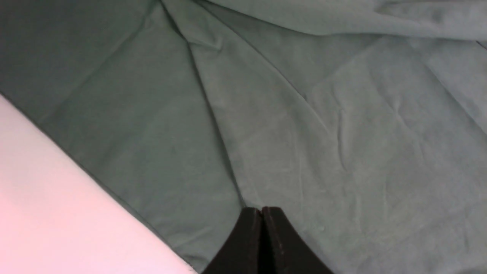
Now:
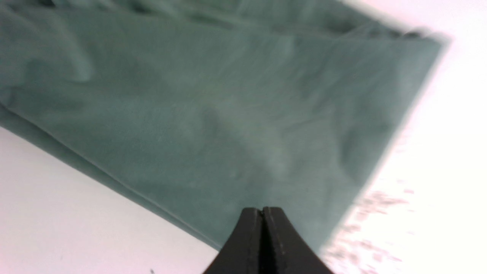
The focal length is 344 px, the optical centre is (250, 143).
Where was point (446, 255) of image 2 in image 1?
out of view
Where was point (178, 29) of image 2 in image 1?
out of view
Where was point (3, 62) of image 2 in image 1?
out of view
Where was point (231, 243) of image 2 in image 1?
on the gripper
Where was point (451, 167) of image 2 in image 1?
out of view
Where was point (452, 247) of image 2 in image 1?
out of view
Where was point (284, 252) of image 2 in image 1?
on the gripper
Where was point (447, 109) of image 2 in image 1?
out of view
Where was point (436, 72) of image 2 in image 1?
out of view
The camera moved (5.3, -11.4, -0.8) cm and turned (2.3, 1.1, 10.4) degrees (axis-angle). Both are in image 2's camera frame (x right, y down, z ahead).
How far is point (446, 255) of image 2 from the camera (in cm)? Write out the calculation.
In image 1: out of view, so can't triangulate
Depth by eye ≈ 28.7 cm
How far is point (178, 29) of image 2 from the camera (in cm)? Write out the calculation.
In image 1: out of view, so can't triangulate
Depth by eye ≈ 31.5 cm
